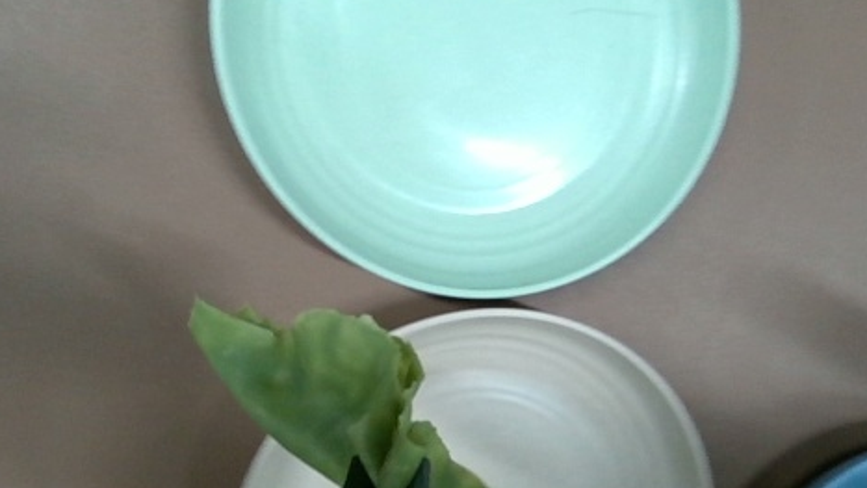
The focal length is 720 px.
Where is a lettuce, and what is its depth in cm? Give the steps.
Position in the image: (322, 381)
Edges: (325, 474), (412, 348)
Size in the image = sqrt((412 - 325)^2 + (474 - 348)^2) = 153 px
Actual size ≈ 3.2 cm
Distance = focal length * actual size / size in the image = 720 * 3.2 / 153 = 15.1 cm
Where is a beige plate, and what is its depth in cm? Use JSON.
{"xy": [578, 446], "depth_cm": 30.1}
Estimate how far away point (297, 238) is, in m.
0.281
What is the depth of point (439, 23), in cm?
27.6
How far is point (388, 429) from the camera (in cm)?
14.9
